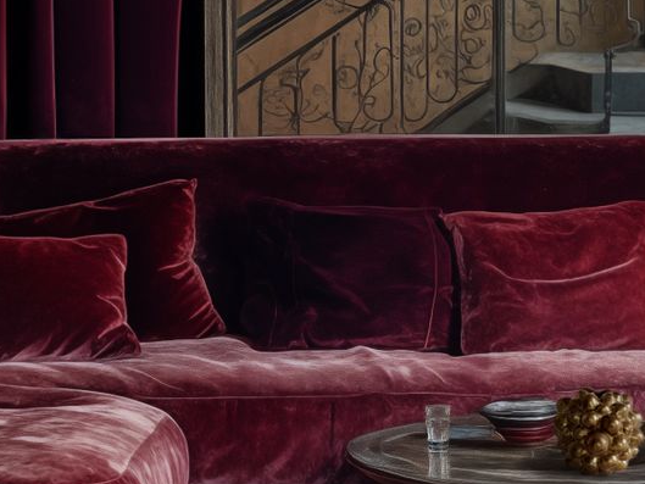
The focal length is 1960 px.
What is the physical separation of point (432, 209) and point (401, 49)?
1.33m

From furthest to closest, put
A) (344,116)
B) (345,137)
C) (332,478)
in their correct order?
(344,116), (345,137), (332,478)

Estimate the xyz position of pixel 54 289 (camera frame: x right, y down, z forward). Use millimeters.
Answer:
(-610, 109, 4540)

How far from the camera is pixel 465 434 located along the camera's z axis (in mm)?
3953

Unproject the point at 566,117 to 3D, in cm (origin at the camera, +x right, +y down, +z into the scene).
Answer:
(71, -36, 569)

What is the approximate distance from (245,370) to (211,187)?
796 mm

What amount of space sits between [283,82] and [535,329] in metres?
2.02

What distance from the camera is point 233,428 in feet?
13.8

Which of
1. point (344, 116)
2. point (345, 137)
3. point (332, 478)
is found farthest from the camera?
point (344, 116)

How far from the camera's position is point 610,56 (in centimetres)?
575

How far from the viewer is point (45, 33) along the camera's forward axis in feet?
17.3

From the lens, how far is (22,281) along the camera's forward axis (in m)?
4.52

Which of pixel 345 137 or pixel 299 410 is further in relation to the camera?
pixel 345 137

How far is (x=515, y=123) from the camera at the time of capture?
567 cm

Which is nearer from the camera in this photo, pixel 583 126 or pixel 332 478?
pixel 332 478

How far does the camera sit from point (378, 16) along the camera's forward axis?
281 inches

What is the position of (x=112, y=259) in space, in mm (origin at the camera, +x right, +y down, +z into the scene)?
(-488, 41, 4638)

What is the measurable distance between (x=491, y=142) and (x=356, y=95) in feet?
4.61

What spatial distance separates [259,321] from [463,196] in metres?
0.63

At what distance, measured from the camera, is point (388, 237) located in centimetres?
474

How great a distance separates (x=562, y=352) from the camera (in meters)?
4.51

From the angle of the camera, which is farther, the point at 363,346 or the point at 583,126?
the point at 583,126

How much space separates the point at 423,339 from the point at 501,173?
57 centimetres
